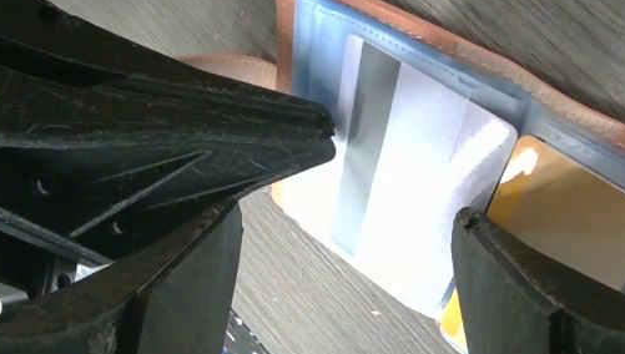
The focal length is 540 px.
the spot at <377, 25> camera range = 139 mm
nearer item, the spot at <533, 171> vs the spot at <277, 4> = the spot at <533, 171>
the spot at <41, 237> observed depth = 153 mm
